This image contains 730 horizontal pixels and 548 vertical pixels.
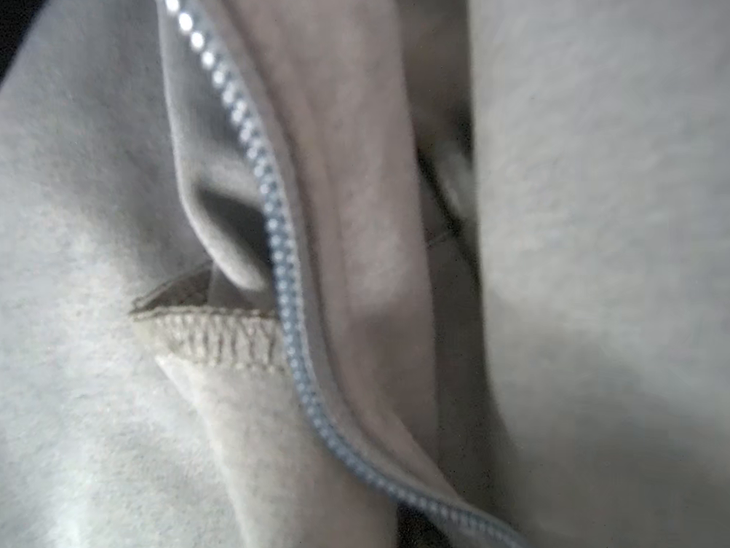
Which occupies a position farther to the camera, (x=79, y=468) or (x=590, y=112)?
(x=79, y=468)

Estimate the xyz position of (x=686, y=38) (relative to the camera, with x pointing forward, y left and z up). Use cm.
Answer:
(6.1, -4.0, 2.7)

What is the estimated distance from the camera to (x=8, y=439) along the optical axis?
0.323 ft

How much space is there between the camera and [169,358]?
0.282 feet

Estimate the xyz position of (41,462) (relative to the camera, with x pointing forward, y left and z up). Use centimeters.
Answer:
(9.8, 6.5, -3.5)

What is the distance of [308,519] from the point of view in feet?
0.244

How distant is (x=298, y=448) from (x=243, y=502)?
0.039 feet

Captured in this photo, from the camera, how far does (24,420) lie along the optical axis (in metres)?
0.097

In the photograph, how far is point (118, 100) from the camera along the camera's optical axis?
0.082 m

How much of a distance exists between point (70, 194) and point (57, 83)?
0.018 meters

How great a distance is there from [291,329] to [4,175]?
62mm

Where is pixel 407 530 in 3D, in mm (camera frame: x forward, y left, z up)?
(86, -7, -42)

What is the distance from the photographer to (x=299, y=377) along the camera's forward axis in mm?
72

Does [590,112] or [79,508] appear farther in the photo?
[79,508]

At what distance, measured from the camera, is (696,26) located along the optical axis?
0.199ft

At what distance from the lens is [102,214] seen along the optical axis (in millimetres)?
83

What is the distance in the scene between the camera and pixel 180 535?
9.7 centimetres

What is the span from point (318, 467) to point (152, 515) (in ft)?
0.143

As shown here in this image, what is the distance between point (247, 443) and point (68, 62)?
67mm
